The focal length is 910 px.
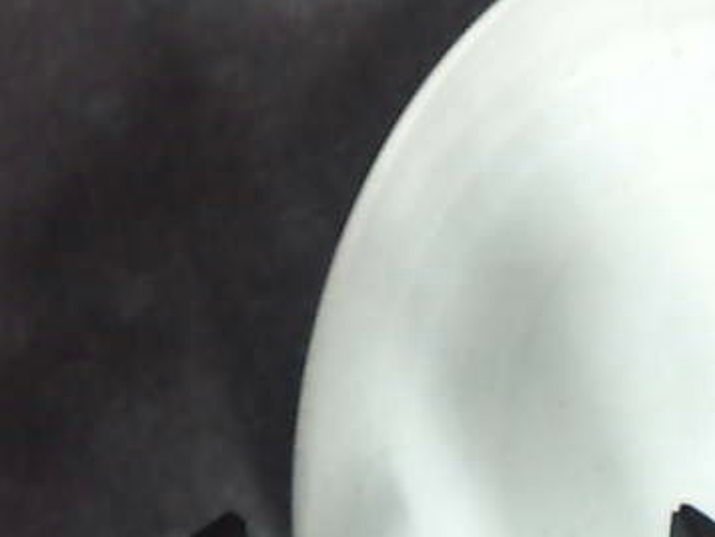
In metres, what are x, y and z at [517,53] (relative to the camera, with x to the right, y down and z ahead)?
(0.029, -0.039, 0.167)

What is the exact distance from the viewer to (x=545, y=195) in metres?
0.173

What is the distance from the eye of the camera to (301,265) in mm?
172

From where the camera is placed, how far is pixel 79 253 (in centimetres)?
16.6

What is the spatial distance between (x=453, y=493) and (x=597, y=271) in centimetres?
5.3

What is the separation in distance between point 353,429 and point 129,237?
0.177 feet

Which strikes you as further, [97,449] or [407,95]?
[407,95]

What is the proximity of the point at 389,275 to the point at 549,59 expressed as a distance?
0.052m

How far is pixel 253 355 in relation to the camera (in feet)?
0.551

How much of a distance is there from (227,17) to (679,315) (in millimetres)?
105

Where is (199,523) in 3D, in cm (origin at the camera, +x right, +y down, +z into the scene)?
(-2.8, 4.5, 16.2)

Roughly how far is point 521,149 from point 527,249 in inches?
0.74

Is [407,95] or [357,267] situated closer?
[357,267]

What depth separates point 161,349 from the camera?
0.543 ft

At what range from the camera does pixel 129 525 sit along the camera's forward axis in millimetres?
160

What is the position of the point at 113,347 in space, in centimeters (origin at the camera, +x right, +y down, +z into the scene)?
(-4.2, 1.4, 16.4)

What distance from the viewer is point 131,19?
6.88 inches

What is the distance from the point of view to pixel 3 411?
6.27 inches

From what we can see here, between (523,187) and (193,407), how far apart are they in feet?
0.239

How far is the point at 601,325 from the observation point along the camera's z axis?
174 millimetres

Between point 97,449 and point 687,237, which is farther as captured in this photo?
point 687,237
